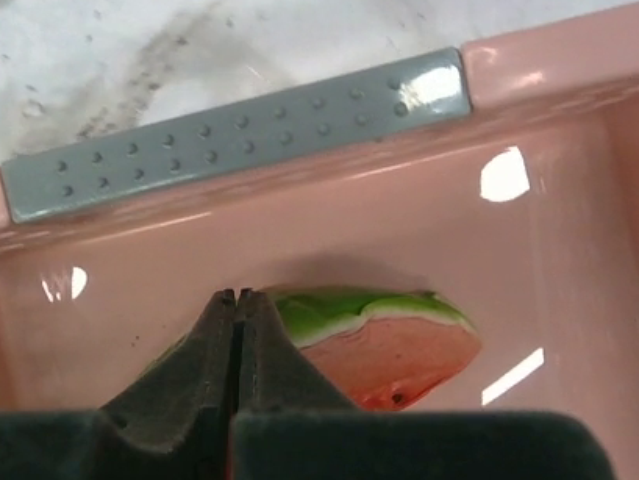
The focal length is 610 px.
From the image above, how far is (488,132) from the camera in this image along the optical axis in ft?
0.572

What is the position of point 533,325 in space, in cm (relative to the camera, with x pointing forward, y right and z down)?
(18.6, 6.3, 2.5)

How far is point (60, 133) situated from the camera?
0.181m

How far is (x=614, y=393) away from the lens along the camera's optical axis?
18.9 centimetres

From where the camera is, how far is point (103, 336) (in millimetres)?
186

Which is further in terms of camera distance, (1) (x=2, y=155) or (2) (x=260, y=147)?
(1) (x=2, y=155)

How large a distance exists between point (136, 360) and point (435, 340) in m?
0.090

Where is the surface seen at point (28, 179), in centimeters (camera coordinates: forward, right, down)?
(9.8, -4.8, -1.0)

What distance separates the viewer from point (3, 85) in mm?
179

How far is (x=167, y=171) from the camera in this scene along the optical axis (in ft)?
0.318

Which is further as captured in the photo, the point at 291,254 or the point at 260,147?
the point at 291,254

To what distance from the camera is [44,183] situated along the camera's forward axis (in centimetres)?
9.8

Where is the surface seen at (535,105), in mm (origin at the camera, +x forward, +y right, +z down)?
(108, 37, -23)

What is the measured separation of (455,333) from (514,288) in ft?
0.092

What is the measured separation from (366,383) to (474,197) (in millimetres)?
62

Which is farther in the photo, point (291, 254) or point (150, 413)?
point (291, 254)

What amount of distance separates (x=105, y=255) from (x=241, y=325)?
8.4 cm

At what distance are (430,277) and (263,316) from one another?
2.91 inches

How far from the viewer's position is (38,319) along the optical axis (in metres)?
0.186

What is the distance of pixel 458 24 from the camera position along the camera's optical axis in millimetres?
178
